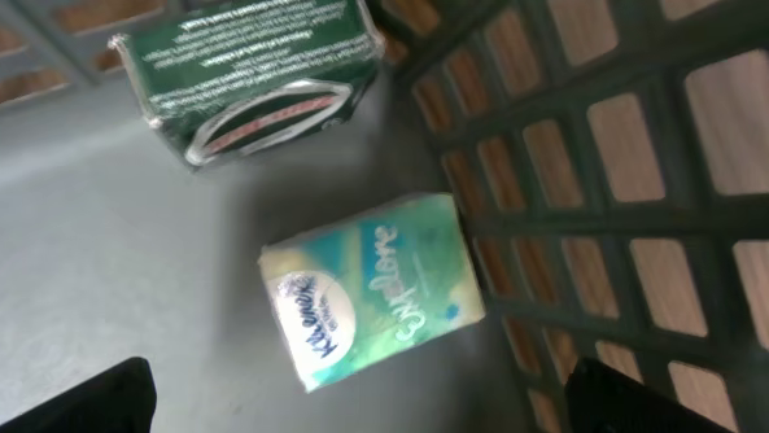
Where should a text box go to avoid covering the dark green packet at (x=252, y=73), right or left?
right

Would moving the dark green packet at (x=252, y=73) rightward in the camera view bring it horizontally closer to the Kleenex tissue pack at (x=372, y=283)?
yes

